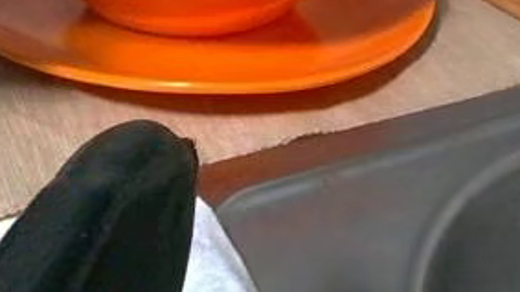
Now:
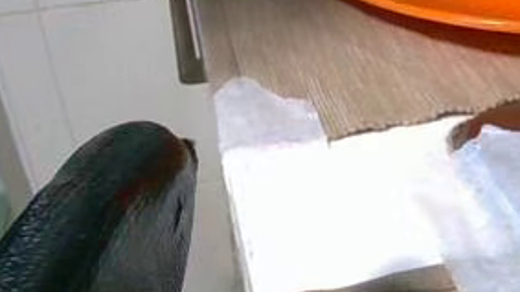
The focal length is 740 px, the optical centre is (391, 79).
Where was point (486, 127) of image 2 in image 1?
hidden
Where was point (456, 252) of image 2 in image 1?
out of view
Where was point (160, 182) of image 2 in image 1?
on the gripper
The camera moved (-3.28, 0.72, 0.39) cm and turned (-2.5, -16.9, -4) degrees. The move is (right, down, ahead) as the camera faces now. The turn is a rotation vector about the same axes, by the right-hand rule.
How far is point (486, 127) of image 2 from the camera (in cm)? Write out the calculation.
In image 1: hidden, so can't triangulate
Depth ≈ 20.9 cm
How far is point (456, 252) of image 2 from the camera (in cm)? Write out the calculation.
In image 1: out of view, so can't triangulate
Depth ≈ 16.6 cm
